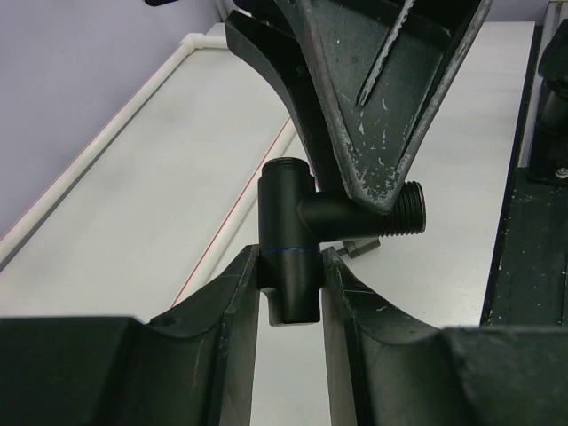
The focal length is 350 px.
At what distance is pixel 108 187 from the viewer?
63.4cm

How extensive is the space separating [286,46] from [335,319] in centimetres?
13.2

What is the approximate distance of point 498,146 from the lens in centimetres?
47.5

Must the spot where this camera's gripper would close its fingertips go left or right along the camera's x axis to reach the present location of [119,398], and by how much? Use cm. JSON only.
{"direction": "left", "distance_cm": 1.7}

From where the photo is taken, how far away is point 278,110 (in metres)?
0.635

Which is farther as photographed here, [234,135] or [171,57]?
[171,57]

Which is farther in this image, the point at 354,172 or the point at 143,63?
the point at 143,63

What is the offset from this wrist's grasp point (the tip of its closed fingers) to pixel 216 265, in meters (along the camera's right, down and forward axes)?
(-0.101, 0.053, 0.330)

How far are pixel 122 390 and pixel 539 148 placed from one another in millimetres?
547

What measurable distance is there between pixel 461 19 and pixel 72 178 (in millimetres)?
725

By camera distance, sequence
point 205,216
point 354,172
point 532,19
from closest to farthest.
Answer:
point 354,172 → point 205,216 → point 532,19

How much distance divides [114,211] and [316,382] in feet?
1.443

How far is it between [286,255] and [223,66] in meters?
0.746

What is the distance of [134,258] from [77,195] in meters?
0.223

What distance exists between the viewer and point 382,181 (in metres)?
0.109

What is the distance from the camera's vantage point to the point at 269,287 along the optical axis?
4.75 inches

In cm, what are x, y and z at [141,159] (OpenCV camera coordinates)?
(-27.9, -10.3, 65.5)

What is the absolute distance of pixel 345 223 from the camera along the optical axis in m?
0.125

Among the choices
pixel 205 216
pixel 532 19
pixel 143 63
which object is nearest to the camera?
pixel 205 216

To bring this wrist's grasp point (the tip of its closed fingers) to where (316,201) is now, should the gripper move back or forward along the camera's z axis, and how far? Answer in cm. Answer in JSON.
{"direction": "back", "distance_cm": 2.2}

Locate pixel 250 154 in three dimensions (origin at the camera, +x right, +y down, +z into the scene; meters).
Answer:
(-0.064, -0.099, 0.588)

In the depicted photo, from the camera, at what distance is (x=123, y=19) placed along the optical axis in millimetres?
707

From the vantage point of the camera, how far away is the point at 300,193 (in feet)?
0.425

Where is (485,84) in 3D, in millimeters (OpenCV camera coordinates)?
(313, -205, 546)

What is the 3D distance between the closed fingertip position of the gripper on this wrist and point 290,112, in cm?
6.8

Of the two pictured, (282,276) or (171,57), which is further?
(171,57)

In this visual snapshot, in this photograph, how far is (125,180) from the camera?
0.632m
